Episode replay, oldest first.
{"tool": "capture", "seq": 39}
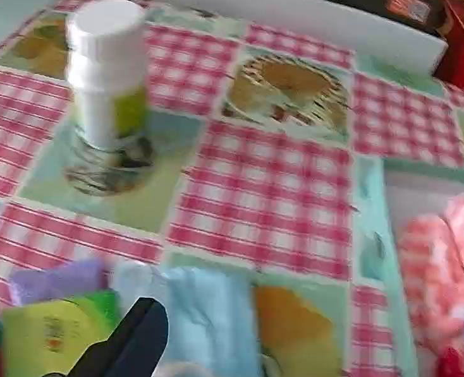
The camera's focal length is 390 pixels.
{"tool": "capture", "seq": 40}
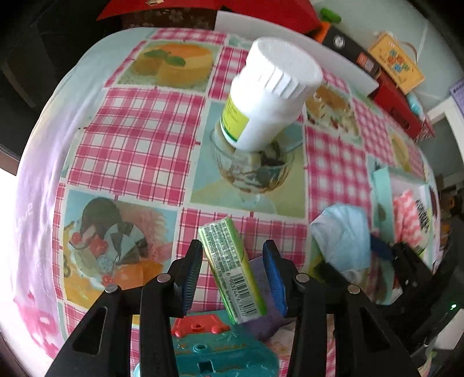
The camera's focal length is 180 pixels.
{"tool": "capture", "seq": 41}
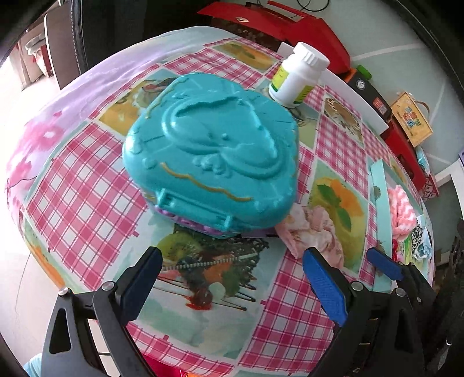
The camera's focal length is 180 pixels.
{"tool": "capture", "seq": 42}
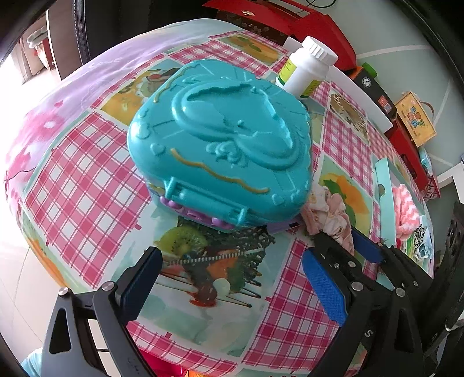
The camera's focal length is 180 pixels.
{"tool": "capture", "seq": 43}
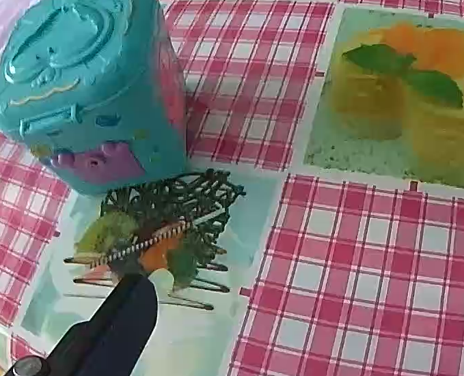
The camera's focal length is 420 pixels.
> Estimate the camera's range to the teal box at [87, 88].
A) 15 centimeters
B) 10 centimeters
A
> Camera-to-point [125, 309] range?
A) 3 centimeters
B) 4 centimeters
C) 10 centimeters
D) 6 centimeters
C
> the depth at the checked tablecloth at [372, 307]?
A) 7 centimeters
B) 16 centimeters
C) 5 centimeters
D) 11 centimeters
B
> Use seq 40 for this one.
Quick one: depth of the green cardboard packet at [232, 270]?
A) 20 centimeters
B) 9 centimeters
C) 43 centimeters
B
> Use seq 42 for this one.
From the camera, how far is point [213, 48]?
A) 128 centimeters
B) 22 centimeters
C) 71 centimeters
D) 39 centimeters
B
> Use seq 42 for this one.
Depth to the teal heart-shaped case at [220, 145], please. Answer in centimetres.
6 centimeters
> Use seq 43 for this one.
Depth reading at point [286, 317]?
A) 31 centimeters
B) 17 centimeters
B
